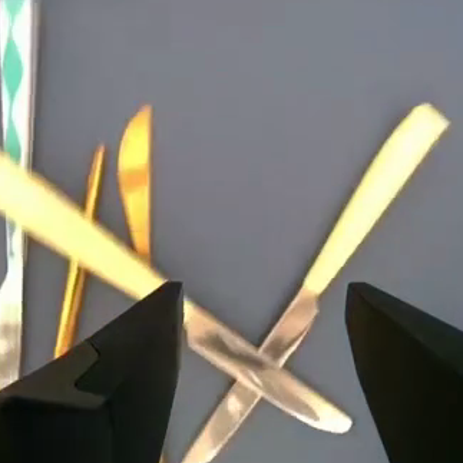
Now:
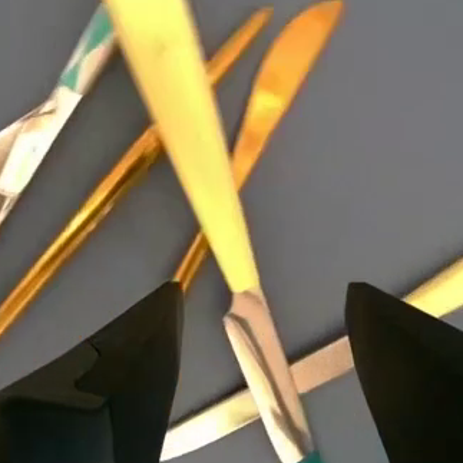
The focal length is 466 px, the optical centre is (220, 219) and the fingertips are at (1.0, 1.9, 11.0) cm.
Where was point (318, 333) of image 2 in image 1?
[267, 317]
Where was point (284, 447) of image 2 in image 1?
[298, 410]
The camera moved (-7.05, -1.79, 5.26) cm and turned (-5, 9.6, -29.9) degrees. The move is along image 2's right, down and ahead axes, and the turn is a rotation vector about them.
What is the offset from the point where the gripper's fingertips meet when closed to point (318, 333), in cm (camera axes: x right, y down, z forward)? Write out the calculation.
Match in image 1: (267, 317)
Lens distortion: small
Without the rotation = (267, 317) rotated by (5, -9.6, 29.9) degrees = (148, 268)
Disparity in x = 148 − 318 = -170 px
Pixels from centre = 148 − 220 = -72 px
Depth = (focal length × move right − pixels from centre × move ahead) ÷ disparity = (466 × (-7.05) − (-72) × 5.26) ÷ (-170) = (-3285.3 − (-378.72)) ÷ (-170) = -2906.58 ÷ (-170) = 17.1 cm
Right of the camera = (x − centre x) × depth ÷ focal length = (318 − 220) × 17.1 ÷ 466 = 3.6 cm
Down from the camera = (y − centre y) × depth ÷ focal length = (333 − 219) × 17.1 ÷ 466 = 4.2 cm
Offset = (right, down, depth) − fingertips = (3.6, 4.2, 17.1) − (1.0, 1.9, 11.0) = (2.6, 2.3, 6.1) cm
Is that point where the fingertips would close? no
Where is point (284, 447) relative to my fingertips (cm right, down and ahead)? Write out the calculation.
Match in image 1: (298, 410)
Lens distortion: small
Without the rotation = (298, 410) rotated by (5, -9.6, 29.9) degrees = (129, 359)
Disparity in x = 129 − 284 = -155 px
Pixels from centre = 129 − 220 = -91 px
Depth = (focal length × move right − pixels from centre × move ahead) ÷ disparity = (466 × (-7.05) − (-91) × 5.26) ÷ (-155) = (-3285.3 − (-478.66)) ÷ (-155) = -2806.64 ÷ (-155) = 18.1 cm
Right of the camera = (x − centre x) × depth ÷ focal length = (284 − 220) × 18.1 ÷ 466 = 2.5 cm
Down from the camera = (y − centre y) × depth ÷ focal length = (447 − 219) × 18.1 ÷ 466 = 8.9 cm
Offset = (right, down, depth) − fingertips = (2.5, 8.9, 18.1) − (1.0, 1.9, 11.0) = (1.5, 7.0, 7.1) cm
Is that point where the fingertips would close? no
